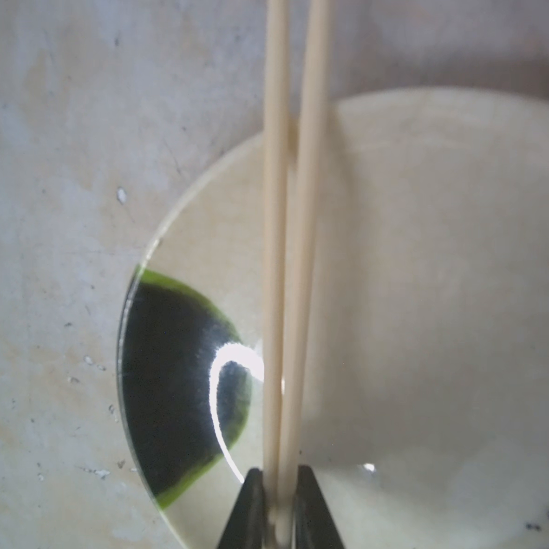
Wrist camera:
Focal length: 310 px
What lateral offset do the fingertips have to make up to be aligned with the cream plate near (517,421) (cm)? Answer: 5.9 right
